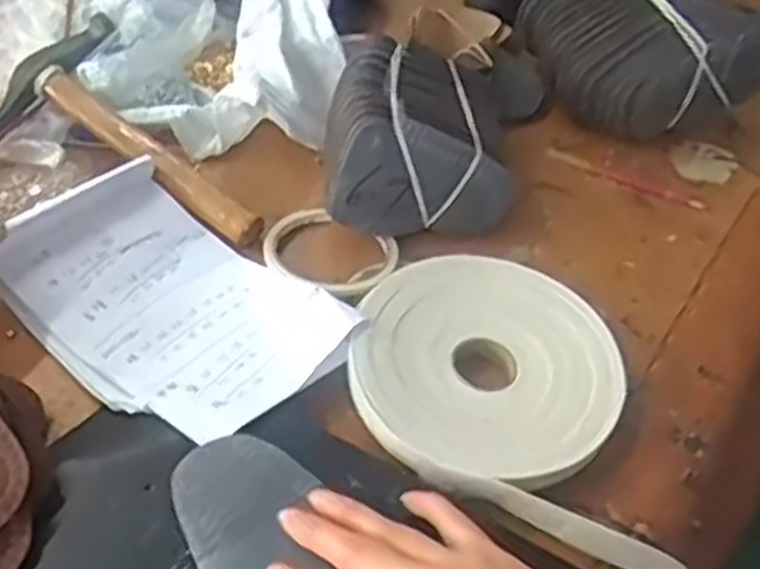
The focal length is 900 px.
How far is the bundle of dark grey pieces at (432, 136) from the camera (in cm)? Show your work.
Endpoints: (391, 37), (391, 237)
Real size ≈ 13.9 cm
Size in the image = 237 − 37 = 200 px
Distance = focal length × real size / size in the image = 900 × 13.9 / 200 = 62.5 cm
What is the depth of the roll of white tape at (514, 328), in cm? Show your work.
Endpoints: (347, 374), (627, 376)
Real size ≈ 16.8 cm
Size in the image = √((627 − 347)² + (376 − 374)²) = 280 px
Distance = focal length × real size / size in the image = 900 × 16.8 / 280 = 54.0 cm
